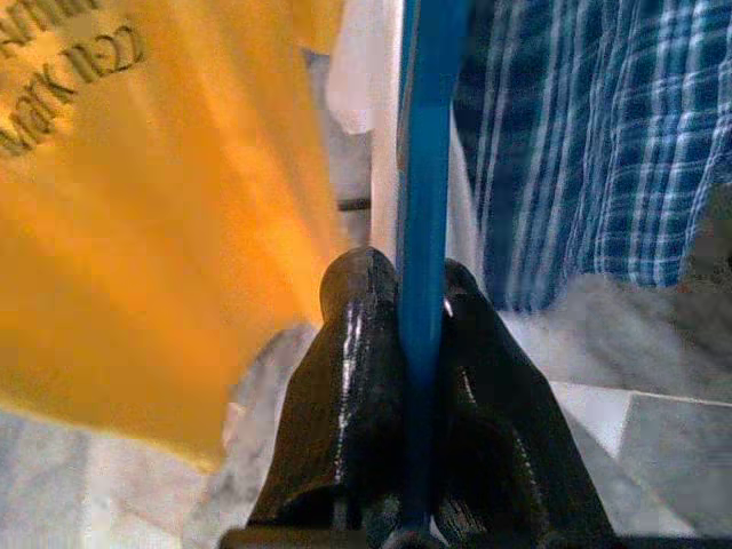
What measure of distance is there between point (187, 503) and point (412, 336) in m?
0.794

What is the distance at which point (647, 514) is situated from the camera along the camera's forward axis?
60.5cm

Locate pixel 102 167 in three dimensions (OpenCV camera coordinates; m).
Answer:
(-0.179, -0.070, 0.310)

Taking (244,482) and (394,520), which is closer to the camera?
(394,520)

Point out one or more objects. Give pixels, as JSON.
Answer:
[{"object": "thin blue hanger", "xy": [426, 137]}, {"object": "soft yellow shirt", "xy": [149, 205]}]

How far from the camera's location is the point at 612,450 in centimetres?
64.7

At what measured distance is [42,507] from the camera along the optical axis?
0.761 meters

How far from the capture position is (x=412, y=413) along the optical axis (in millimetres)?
67

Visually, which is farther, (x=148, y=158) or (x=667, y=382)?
(x=667, y=382)

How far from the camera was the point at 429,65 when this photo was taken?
0.214 ft

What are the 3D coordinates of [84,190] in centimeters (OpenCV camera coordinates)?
(-19.1, -5.4, 30.8)

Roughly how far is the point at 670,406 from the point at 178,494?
752mm

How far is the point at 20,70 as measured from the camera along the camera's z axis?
255mm

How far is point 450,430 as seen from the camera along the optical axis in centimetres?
6.2

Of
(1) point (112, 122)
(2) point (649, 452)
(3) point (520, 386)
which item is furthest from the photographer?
(2) point (649, 452)

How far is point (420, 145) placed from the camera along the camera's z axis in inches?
2.62

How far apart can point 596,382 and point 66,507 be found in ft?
2.840
